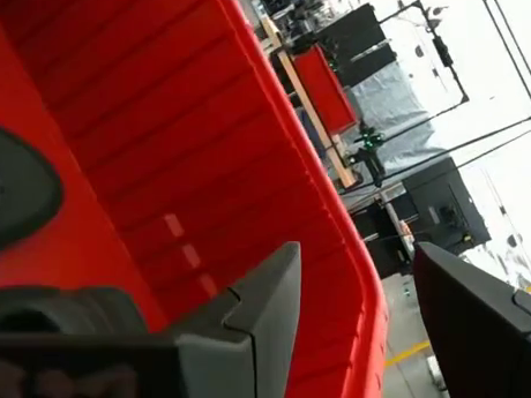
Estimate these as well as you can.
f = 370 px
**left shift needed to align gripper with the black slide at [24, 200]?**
yes

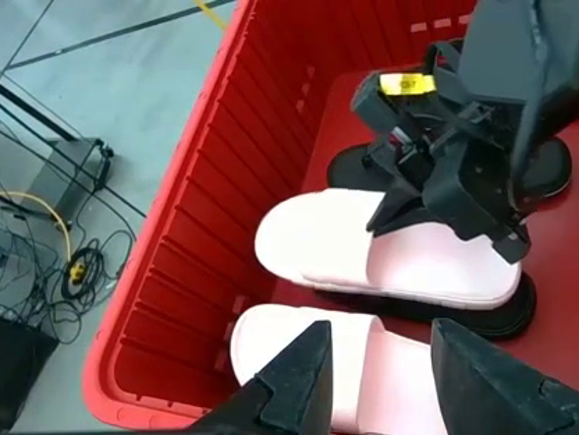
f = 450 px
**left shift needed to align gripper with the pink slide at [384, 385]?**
no

